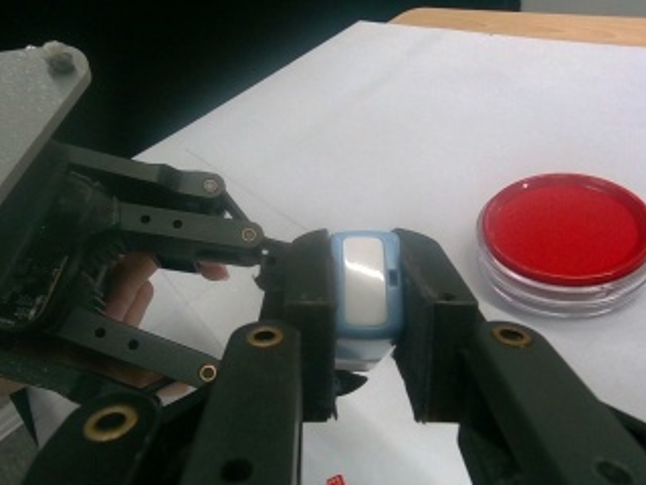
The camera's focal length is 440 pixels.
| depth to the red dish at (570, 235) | 21 centimeters |
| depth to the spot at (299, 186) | 34 centimeters |
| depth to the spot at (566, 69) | 35 centimeters |
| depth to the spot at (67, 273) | 13 centimeters |
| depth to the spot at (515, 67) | 38 centimeters |
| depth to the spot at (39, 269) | 13 centimeters |
